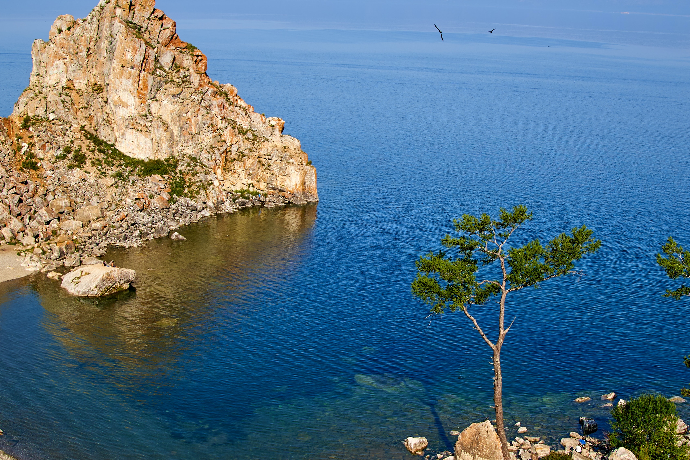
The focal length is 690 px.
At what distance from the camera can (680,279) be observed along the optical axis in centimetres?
7070

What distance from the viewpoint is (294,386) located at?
1984 inches

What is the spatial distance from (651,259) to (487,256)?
39.6 metres

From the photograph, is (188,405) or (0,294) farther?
(0,294)

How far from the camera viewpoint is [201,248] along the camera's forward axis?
79.5m

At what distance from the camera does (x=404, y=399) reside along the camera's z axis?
4805 cm

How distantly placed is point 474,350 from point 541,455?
663 inches

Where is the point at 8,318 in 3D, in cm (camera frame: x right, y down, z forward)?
(-2900, 767, 6139)

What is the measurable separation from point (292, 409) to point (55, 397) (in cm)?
1632

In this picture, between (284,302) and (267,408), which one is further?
(284,302)

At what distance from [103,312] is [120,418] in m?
18.9

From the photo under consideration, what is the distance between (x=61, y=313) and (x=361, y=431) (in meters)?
32.5

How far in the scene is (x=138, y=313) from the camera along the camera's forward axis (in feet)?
205

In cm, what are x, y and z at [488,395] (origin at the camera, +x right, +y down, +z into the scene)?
(1021, 1169, 4821)

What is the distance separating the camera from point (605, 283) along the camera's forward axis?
66280 millimetres

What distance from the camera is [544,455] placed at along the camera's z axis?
128 feet

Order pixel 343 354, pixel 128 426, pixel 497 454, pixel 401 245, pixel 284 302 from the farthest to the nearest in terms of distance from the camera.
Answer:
pixel 401 245 > pixel 284 302 > pixel 343 354 > pixel 128 426 > pixel 497 454

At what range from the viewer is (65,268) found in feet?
238

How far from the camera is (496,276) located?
69329 millimetres

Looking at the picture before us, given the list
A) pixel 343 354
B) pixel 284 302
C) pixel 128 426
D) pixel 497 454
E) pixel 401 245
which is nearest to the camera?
pixel 497 454

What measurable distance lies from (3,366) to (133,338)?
9.50 metres

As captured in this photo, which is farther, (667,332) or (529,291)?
(529,291)

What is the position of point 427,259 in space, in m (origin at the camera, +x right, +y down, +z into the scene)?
(4.63, 1.67, 38.10)
